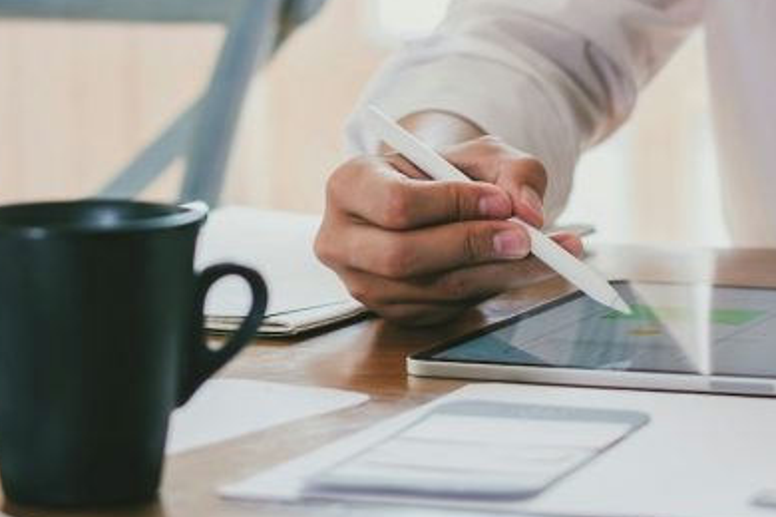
Q: farther from camera: the spot at (506, 6) than the black ceramic mug?
A: yep
Q: How much further from the camera does the spot at (460, 257) appear to be than the spot at (110, 492), in centimetres? Answer in a sentence.
A: I'd say 31.3 centimetres.
Q: What's the range from the camera to the spot at (78, 368), in centimetres? Answer in a sentence.
A: It's 101.5 centimetres away.
Q: Please estimate how far the black ceramic mug at (88, 339) lies from the spot at (78, 368). Answer in centimetres. Tell me briefly.
A: ~1.1 centimetres
Q: Length of the straight line joining the spot at (506, 6) and the spot at (110, 492), in centimetres? Tell me briefly.
A: Somewhere around 83.9 centimetres.
